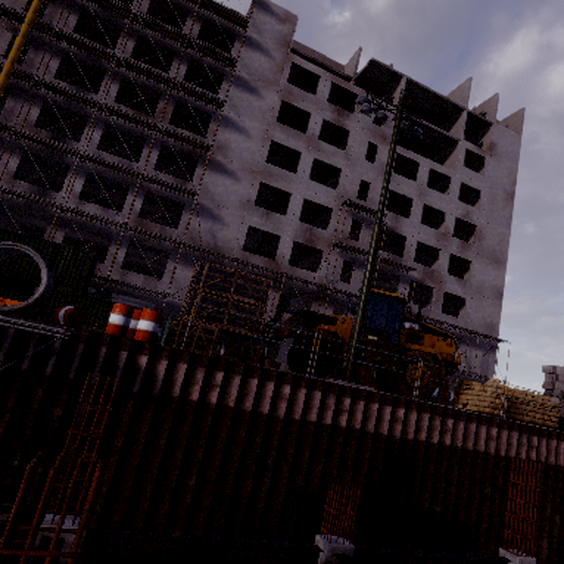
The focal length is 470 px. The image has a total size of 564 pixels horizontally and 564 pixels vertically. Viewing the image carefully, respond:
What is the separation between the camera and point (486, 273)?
152 ft

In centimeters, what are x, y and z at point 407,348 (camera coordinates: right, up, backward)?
(520, -273, -1884)

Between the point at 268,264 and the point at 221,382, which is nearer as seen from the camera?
the point at 221,382

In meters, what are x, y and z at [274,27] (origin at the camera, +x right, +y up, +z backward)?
(-0.42, 22.85, -42.78)

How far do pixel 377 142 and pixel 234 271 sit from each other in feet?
112

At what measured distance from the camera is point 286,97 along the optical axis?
42.2m

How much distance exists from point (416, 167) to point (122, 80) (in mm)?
27840

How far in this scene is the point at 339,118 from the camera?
4355 centimetres

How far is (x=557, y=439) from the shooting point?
16.9 m

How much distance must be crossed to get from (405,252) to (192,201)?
64.9 ft

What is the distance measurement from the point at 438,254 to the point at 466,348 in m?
9.84

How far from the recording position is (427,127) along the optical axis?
155 feet

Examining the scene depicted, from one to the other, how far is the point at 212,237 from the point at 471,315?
86.0ft

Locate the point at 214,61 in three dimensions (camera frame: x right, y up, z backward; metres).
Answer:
(-5.36, 18.42, -40.54)

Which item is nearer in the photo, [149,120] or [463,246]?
[149,120]

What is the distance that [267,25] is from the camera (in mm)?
42559

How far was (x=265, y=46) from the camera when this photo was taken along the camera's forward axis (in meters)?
42.2

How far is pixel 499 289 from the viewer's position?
46.7 meters

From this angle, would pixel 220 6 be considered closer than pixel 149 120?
No

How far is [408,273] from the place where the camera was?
43.5 meters

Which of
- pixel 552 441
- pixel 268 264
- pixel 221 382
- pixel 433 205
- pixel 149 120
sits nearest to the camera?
pixel 221 382

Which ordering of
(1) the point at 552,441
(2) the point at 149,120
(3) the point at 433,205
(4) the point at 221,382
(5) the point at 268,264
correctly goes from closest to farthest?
(4) the point at 221,382 < (1) the point at 552,441 < (2) the point at 149,120 < (5) the point at 268,264 < (3) the point at 433,205

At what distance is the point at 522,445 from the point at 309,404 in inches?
338
